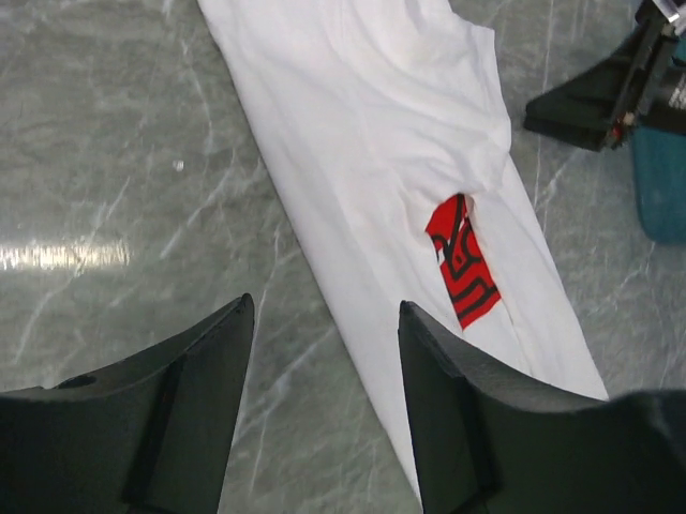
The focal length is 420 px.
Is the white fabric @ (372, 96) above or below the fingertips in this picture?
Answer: above
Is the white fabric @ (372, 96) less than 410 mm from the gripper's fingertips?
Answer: yes
